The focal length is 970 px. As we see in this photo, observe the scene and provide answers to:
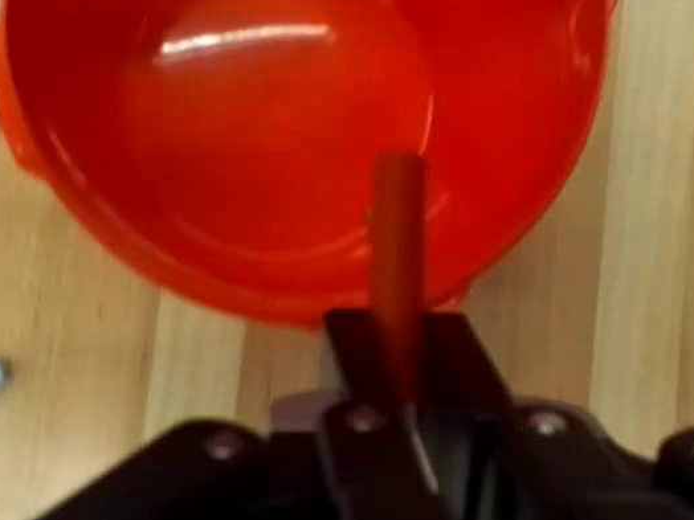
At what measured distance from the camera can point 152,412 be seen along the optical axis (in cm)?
29.0

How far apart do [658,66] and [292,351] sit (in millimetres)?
149

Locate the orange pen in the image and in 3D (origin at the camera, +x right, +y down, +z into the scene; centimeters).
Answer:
(397,224), at (0.8, -0.6, 16.3)

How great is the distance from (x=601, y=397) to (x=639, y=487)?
20.2cm

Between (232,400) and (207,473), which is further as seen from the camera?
(232,400)

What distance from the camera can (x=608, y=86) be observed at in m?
0.32

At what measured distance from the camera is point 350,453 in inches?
4.67

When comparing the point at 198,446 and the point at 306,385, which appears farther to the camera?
the point at 306,385

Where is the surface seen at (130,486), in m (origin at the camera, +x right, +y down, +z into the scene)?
(-0.025, 0.026, 0.108)

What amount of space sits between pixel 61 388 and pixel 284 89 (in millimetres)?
112

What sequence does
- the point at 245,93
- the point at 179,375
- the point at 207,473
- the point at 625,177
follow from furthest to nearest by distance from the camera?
1. the point at 625,177
2. the point at 179,375
3. the point at 245,93
4. the point at 207,473

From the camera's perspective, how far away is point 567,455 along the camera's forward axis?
0.12 meters

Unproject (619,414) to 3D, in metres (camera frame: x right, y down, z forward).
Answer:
(0.082, 0.048, 0.309)

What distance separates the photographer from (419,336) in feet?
0.53

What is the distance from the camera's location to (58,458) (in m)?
0.28

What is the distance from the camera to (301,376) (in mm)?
297

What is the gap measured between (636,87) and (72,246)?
18.5 centimetres

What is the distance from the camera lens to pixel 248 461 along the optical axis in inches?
4.54
